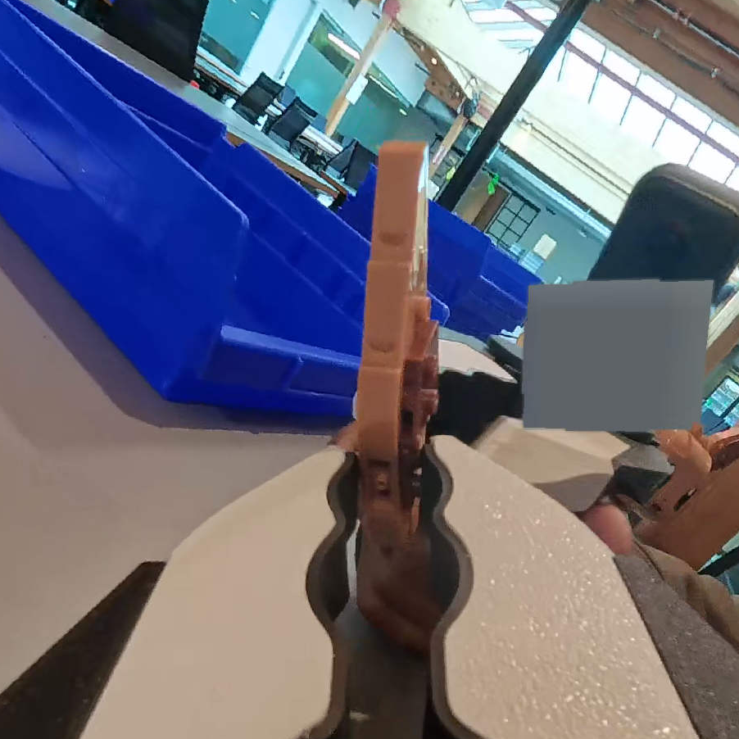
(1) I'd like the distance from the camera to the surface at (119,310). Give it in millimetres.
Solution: About 364 mm
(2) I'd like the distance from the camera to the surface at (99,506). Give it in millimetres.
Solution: About 242 mm
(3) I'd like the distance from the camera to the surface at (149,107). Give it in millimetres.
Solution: About 569 mm
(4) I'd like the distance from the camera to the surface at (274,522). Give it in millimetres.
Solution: About 100 mm
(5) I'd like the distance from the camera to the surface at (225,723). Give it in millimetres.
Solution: About 65 mm
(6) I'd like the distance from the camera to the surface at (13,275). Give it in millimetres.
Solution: About 370 mm
